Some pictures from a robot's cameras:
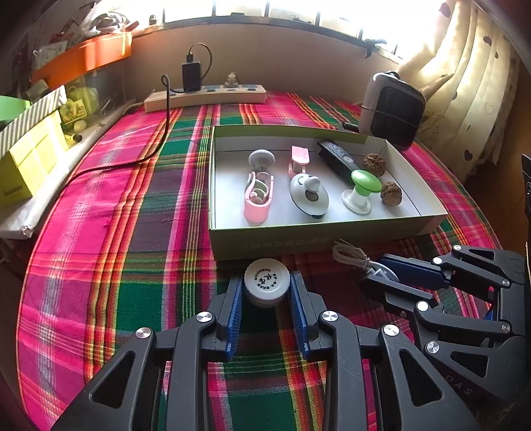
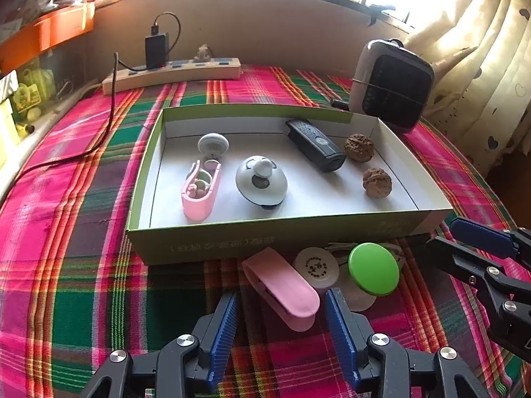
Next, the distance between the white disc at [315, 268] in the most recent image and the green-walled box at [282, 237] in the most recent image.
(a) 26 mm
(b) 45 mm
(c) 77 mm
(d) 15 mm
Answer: (a) 26 mm
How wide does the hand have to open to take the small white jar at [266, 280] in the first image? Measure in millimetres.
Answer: 25 mm
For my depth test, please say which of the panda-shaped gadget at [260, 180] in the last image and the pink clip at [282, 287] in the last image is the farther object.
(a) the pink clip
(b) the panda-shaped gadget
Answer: (b) the panda-shaped gadget
